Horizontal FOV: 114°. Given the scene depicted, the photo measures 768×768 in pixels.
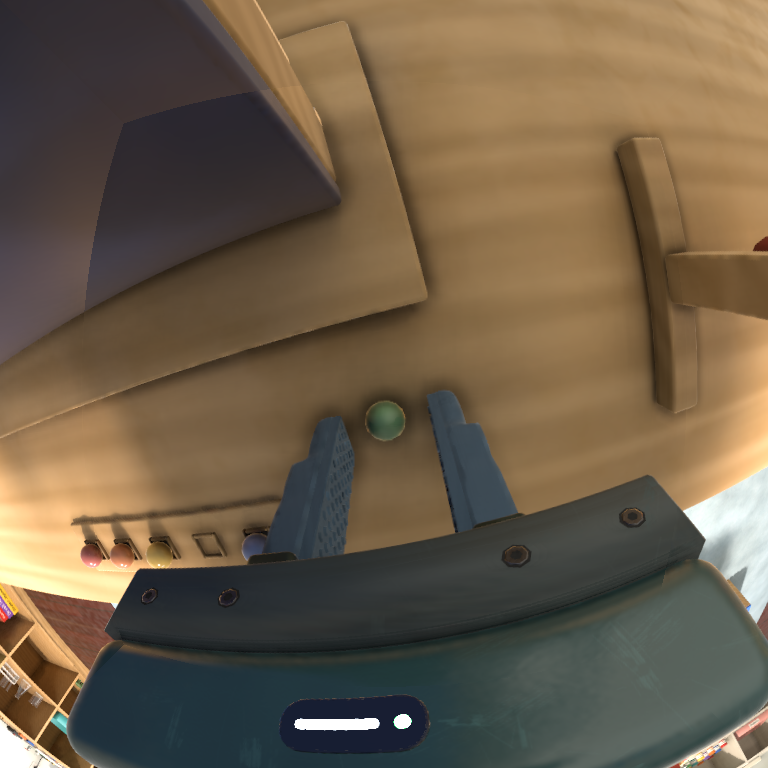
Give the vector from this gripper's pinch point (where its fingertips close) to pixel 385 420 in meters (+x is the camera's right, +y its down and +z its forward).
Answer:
(-0.002, -0.003, -0.009)

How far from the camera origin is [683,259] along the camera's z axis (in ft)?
0.354

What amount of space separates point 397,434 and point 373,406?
0.014 meters

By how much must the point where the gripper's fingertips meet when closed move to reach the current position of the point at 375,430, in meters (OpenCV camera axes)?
(-0.005, 0.001, -0.007)

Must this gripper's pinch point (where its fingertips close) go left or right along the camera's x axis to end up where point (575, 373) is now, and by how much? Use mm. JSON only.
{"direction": "right", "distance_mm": 80}

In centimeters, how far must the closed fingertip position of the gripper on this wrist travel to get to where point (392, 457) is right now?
1.9

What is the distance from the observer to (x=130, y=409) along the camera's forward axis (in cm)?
16.4

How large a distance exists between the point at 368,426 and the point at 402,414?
14 mm

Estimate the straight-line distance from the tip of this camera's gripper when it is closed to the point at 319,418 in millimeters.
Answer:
31

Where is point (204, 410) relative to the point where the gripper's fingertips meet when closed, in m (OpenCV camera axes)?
(-0.084, -0.005, 0.010)

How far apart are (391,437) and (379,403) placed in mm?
14

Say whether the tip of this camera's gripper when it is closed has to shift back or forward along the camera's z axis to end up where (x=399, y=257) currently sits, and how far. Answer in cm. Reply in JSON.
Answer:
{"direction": "back", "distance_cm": 2.5}

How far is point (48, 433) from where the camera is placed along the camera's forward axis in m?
0.172

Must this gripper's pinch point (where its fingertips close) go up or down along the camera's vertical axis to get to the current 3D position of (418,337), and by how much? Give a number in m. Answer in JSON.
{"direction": "up", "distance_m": 0.035}

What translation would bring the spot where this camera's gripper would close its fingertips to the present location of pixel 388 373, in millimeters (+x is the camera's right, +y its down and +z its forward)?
(0, -21, 3)

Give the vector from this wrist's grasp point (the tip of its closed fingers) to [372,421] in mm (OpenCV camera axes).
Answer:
(-6, -3, -7)

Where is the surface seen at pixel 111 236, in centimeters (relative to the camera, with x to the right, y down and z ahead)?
(-6.3, -3.4, 6.9)

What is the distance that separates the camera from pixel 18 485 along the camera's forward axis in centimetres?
18.6

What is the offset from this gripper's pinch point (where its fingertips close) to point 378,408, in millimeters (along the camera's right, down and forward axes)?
(-4, -7, -6)

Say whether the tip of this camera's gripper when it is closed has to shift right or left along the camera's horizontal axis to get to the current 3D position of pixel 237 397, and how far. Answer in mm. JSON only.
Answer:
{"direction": "left", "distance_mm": 66}
